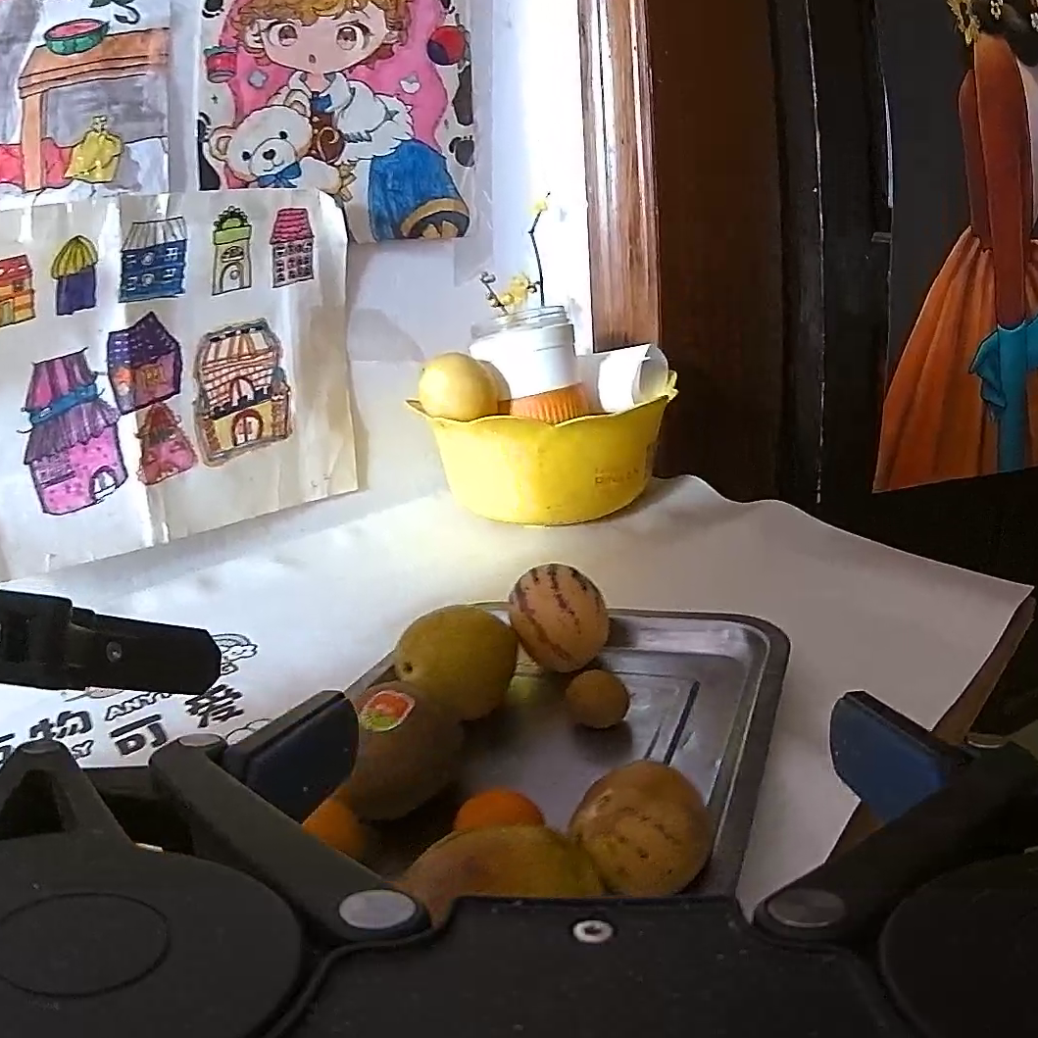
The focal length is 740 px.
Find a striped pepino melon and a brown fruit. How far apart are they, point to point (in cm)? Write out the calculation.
Striped pepino melon: pixel (561, 622), depth ≈ 35.7 cm
Brown fruit: pixel (408, 737), depth ≈ 26.8 cm
Difference in the image plane ≈ 6.5 cm
Depth difference = 35.7 − 26.8 = 8.9 cm
Distance = √(difference in the image plane² + depth difference²) = √(6.5² + 8.9²) = 11.0 cm
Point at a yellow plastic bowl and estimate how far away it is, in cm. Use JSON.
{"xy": [506, 468], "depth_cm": 53.6}
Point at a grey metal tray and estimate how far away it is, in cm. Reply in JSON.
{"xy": [702, 679], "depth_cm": 35.9}
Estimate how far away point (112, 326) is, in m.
0.429
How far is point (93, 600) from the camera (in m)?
0.458
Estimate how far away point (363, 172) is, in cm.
54.8
